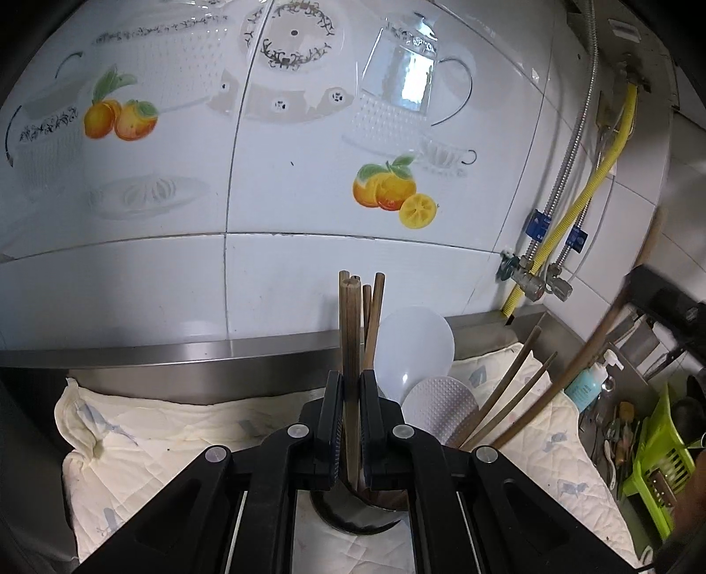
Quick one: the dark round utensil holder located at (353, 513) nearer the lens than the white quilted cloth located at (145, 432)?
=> yep
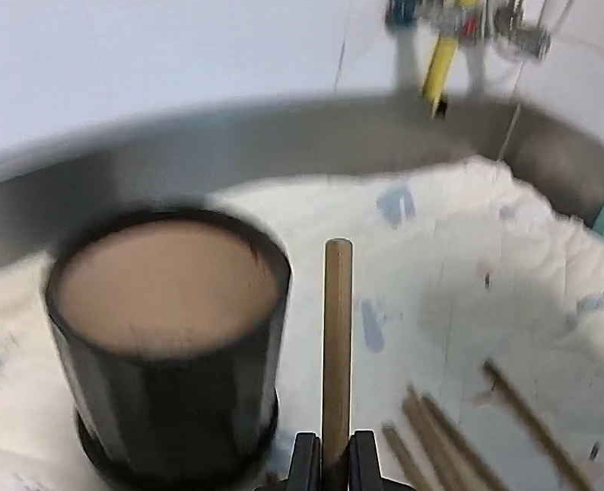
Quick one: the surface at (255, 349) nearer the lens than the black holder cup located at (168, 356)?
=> nope
